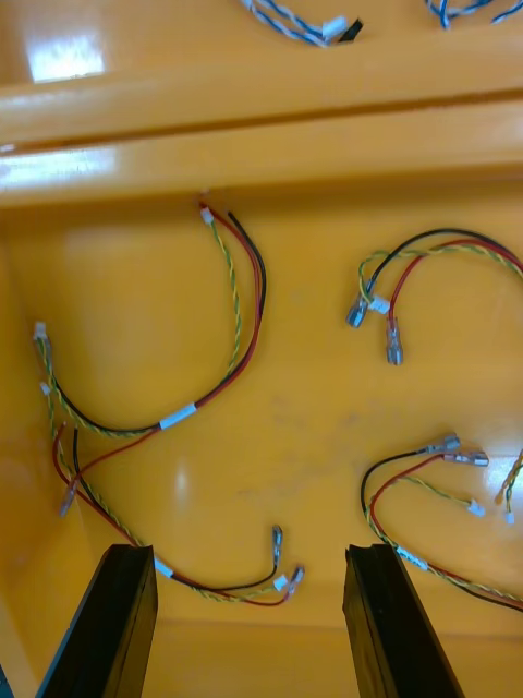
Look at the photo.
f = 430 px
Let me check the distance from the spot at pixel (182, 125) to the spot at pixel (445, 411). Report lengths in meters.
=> 0.173 meters
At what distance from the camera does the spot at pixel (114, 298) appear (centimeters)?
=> 20.8 centimeters
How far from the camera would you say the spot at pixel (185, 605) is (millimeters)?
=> 280 millimeters
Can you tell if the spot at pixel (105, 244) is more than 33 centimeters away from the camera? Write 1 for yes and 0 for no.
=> 0
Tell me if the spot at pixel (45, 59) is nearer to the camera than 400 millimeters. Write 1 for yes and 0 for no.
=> 1
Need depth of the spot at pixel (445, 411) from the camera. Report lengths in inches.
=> 8.3 inches
